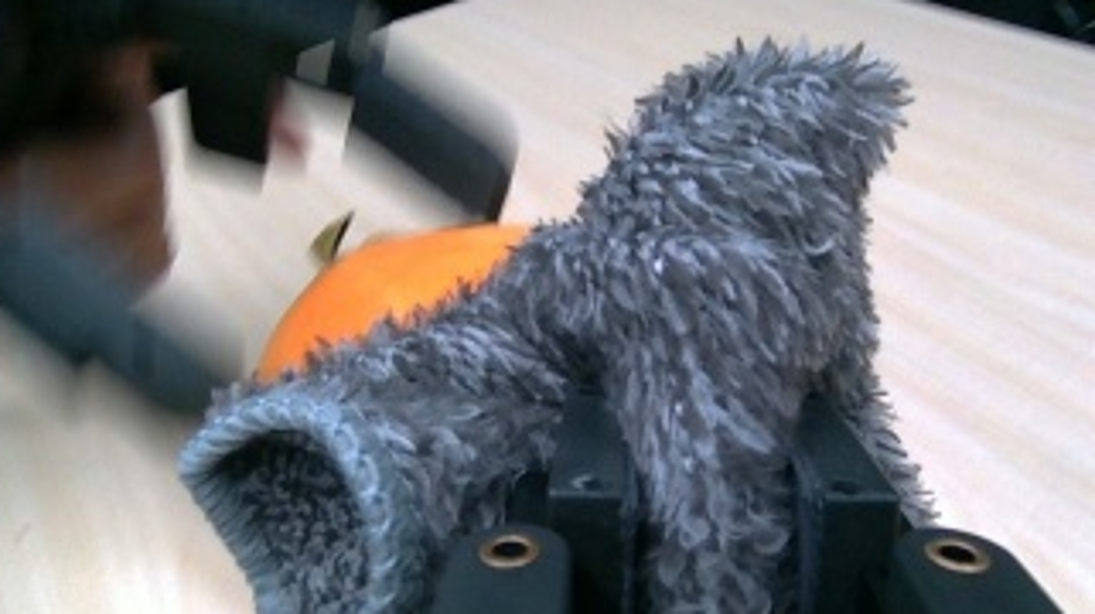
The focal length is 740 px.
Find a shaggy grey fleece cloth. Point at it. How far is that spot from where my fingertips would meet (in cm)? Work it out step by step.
Where the fingertips would meet: at (674, 421), depth ≈ 11.2 cm
Shaggy grey fleece cloth: at (683, 298), depth ≈ 8.2 cm
Forward = object depth − fingertip depth = 8.2 − 11.2 = -3.0 cm
Right of the fingertips ≈ -0.1 cm
Down from the fingertips ≈ -1.5 cm
Straight-line distance = √(forward² + right² + down²) = √((-3.0)² + (-0.1)² + (-1.5)²) = 3.4 cm
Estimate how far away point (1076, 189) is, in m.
0.337
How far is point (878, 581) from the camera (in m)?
0.071
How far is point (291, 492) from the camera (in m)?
0.095
